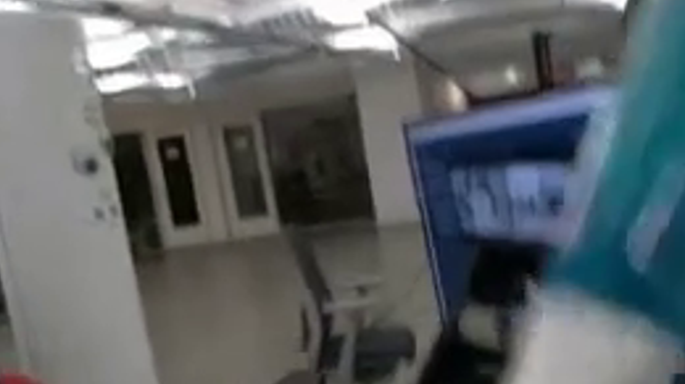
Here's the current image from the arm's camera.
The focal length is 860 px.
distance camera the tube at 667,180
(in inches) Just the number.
4.5
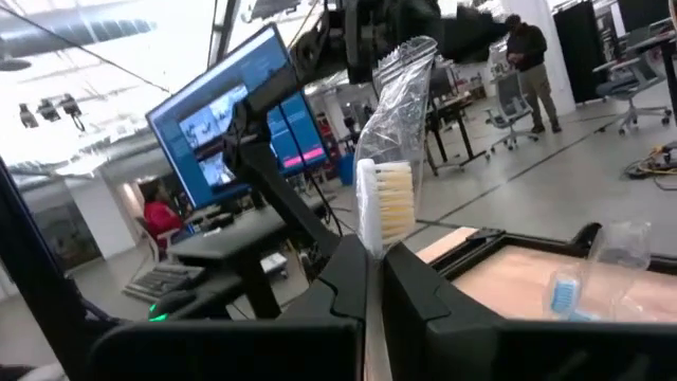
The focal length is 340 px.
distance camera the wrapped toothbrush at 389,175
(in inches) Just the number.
3.8
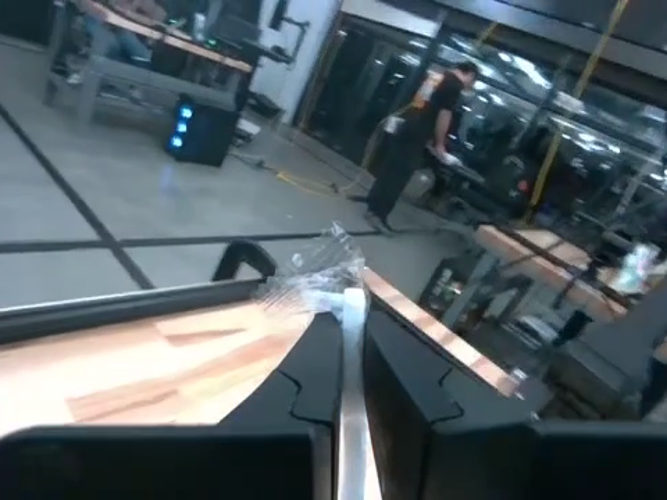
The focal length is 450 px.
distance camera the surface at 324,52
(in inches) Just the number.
212.0
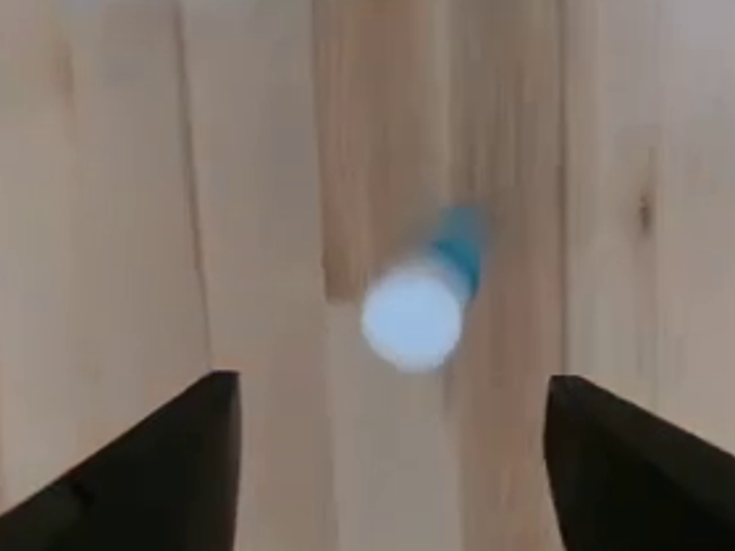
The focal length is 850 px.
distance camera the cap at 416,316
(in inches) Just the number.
7.5
